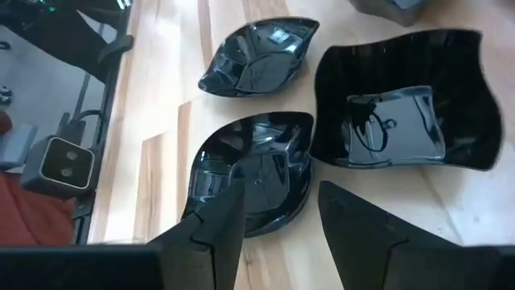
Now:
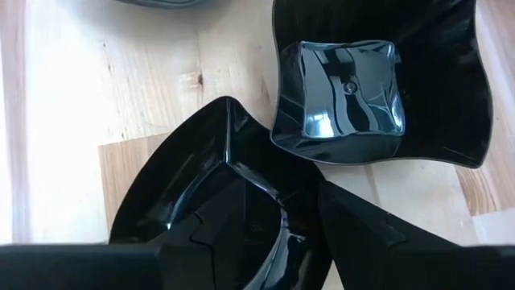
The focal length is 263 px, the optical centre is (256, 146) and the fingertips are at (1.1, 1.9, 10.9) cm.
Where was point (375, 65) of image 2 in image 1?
[414, 104]
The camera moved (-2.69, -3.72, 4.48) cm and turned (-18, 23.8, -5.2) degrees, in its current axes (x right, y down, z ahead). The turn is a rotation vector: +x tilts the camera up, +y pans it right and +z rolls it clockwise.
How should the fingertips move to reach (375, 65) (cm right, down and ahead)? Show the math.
Match in image 1: (414, 104)
Lens distortion: small
With the camera's turn undone = (414, 104) rotated by (18, -23.8, 5.2) degrees = (303, 34)
Shift in x = 303 - 375 = -72 px
Pixels from centre = 303 - 256 = 47 px
Depth = (focal length × move right - pixels from centre × move ahead) / shift = (263 × (-2.69) - 47 × 4.48) / (-72) = (-707.47 - 210.56) / (-72) = -918.03 / (-72) = 12.8 cm
Right of the camera = (x - centre x) × depth / focal length = (375 - 256) × 12.8 / 263 = 5.8 cm
Down from the camera = (y - centre y) × depth / focal length = (65 - 146) × 12.8 / 263 = -3.9 cm
Offset = (right, down, depth) - fingertips = (5.8, -3.9, 12.8) - (1.1, 1.9, 10.9) = (4.7, -5.8, 1.9) cm
Between the fingers? no
